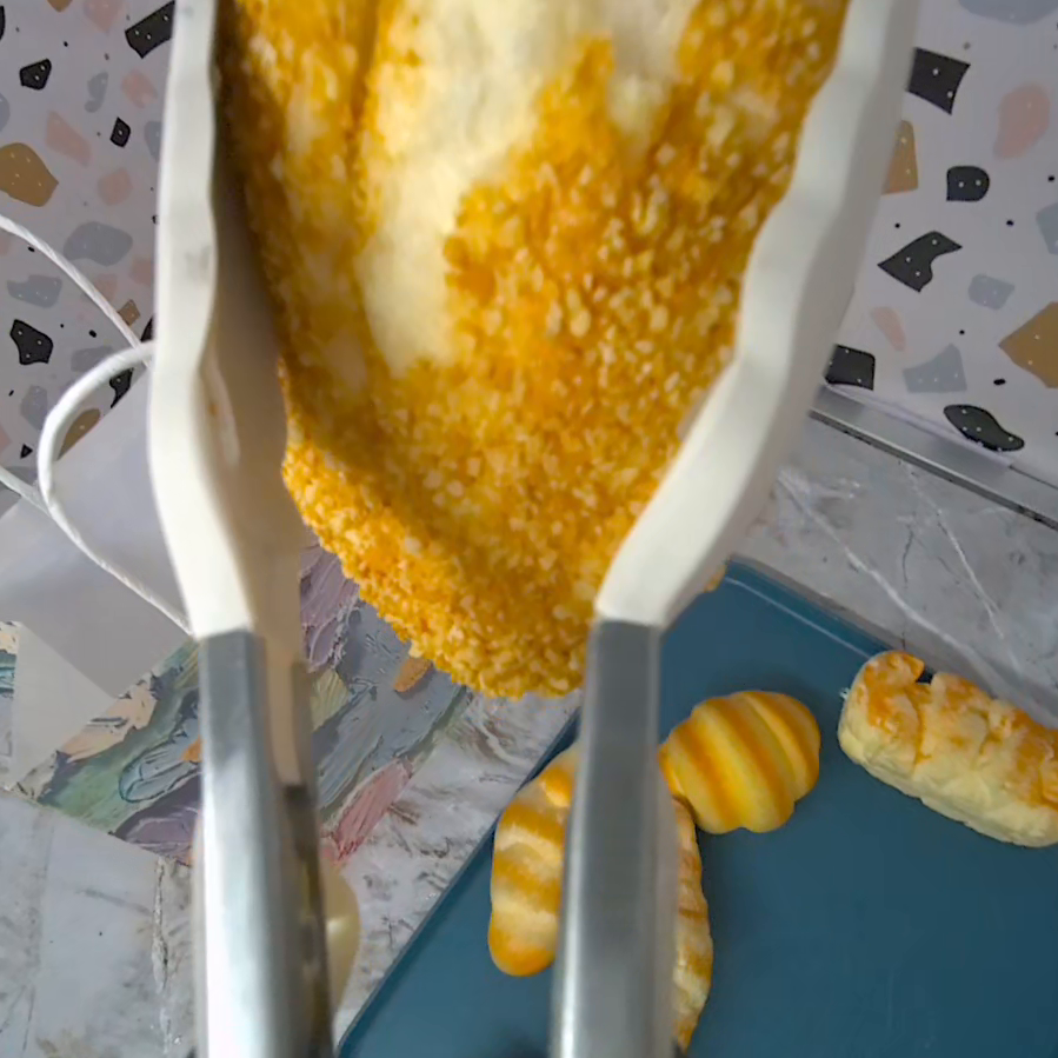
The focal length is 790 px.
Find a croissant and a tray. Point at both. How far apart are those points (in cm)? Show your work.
Croissant: pixel (942, 743), depth ~ 39.6 cm
Tray: pixel (918, 949), depth ~ 39.5 cm
Gap across the image ~ 9.7 cm
Depth gap = 39.6 - 39.5 = 0.1 cm
Straight-line distance = sqrt(gap across the image**2 + depth gap**2) = sqrt(9.7**2 + 0.1**2) = 9.7 cm
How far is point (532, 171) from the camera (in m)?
0.087
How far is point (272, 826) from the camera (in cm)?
7.1
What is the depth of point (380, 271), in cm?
9.7
